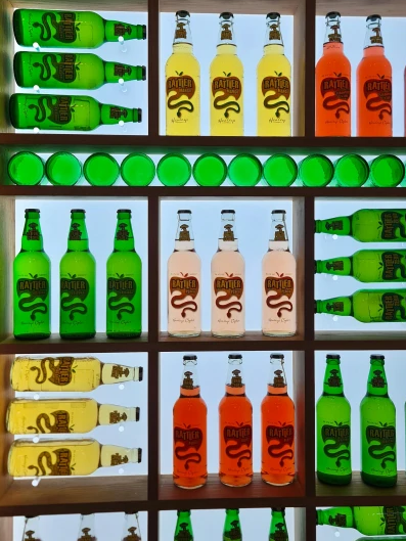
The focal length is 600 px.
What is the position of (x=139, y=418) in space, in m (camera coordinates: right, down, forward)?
(-0.15, 0.35, 1.47)

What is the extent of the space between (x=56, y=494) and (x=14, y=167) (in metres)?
0.72

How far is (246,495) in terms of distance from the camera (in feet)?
4.40

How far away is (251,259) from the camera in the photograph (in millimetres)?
1542

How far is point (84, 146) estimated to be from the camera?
129 cm

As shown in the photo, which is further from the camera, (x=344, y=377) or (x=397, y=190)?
(x=344, y=377)

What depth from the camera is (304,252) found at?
1.32 meters

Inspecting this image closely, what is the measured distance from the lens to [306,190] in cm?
129

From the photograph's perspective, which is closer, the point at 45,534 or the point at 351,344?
the point at 351,344

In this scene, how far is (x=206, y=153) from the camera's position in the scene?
133cm

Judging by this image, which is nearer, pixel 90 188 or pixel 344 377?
pixel 90 188

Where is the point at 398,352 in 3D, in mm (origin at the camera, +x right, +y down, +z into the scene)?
(503, 210, 1550)

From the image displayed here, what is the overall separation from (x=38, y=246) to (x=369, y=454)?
0.88m

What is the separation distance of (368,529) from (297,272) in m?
0.60

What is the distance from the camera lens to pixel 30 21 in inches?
51.9

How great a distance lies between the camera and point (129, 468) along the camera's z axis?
1479 mm

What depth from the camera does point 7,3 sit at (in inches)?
54.4

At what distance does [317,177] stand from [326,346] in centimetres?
37

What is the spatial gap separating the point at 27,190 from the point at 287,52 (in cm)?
75

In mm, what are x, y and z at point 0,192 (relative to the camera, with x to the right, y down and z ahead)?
(-425, -164, 1275)

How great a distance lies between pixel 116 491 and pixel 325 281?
2.20ft
